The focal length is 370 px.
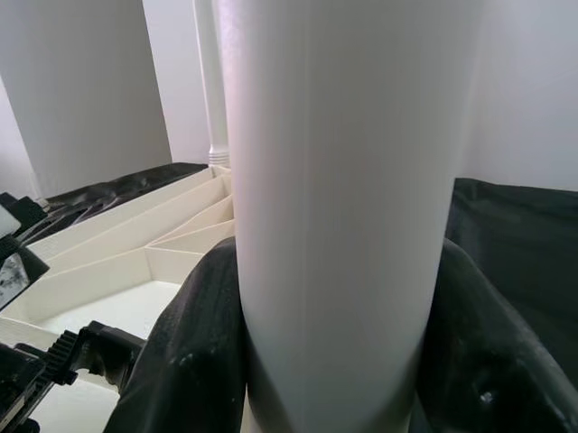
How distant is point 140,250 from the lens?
13.35 inches

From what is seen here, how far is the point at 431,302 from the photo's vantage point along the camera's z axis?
0.062m

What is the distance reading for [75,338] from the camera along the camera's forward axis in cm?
16.1

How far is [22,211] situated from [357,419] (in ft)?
0.417

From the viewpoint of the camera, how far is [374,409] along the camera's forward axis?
61 mm

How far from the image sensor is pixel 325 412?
6.1cm

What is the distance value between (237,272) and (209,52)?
0.606 metres

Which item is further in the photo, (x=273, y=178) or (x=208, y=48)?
(x=208, y=48)

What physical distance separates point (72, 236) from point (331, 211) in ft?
1.415

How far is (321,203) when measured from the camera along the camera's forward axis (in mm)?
53

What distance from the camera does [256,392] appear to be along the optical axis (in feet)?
0.216

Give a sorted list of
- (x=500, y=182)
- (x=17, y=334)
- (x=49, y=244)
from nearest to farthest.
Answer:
(x=17, y=334)
(x=49, y=244)
(x=500, y=182)

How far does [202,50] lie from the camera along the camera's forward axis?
0.593m

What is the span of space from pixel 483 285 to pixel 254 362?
0.042 meters

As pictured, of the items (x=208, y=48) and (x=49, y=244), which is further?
(x=208, y=48)

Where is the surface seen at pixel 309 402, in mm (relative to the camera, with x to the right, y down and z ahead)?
(4, 32, 61)

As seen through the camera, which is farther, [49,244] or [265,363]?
[49,244]

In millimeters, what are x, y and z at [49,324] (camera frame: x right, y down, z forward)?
(-185, 88, 280)

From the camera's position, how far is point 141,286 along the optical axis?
336 millimetres

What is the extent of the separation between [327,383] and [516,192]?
62.2cm

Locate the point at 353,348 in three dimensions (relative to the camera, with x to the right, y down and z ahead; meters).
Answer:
(0.010, 0.021, 0.056)

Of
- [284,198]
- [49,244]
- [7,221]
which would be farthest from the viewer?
[49,244]
